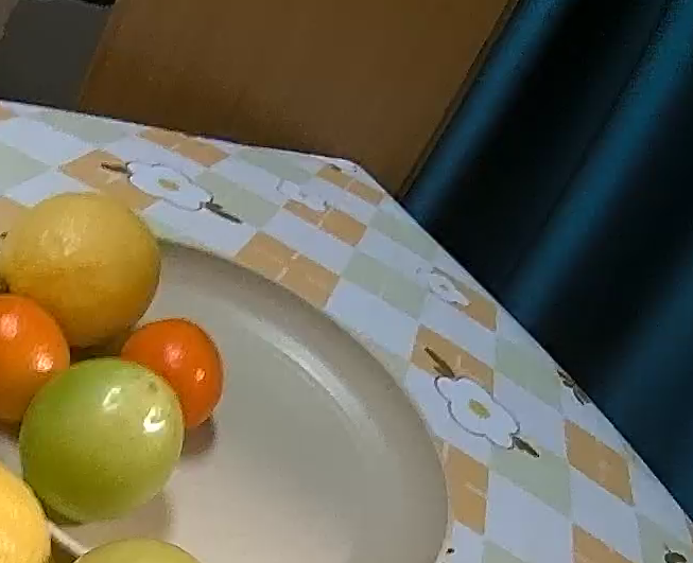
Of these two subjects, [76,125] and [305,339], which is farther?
[76,125]

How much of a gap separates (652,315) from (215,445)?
472mm

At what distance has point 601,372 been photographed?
2.159ft

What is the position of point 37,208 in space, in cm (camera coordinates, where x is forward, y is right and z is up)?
(26.3, -10.6, 2.8)

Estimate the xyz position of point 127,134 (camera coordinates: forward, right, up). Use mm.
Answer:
(510, -140, 101)

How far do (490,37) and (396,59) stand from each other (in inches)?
3.59

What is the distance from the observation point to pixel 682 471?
0.609 metres

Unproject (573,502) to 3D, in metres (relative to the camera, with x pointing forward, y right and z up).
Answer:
(0.403, 0.126, -0.110)

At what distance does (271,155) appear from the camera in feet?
2.008

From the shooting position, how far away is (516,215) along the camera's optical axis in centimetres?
70.3

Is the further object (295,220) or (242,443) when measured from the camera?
(295,220)

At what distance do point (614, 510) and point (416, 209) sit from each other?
39.3 cm

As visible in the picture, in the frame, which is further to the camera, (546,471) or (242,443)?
(546,471)

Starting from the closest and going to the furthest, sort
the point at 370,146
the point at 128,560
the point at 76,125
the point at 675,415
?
the point at 128,560
the point at 76,125
the point at 675,415
the point at 370,146

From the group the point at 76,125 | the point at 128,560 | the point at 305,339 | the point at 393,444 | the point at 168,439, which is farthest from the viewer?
the point at 76,125

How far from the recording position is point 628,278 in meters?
0.646

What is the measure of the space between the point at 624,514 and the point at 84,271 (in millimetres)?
332

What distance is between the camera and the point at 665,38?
0.605 meters

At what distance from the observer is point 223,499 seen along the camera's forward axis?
26.0cm

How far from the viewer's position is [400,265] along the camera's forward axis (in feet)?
1.784

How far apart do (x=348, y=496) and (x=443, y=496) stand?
36mm

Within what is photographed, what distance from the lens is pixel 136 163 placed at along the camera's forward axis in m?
0.473

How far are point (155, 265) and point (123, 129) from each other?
26.4 centimetres
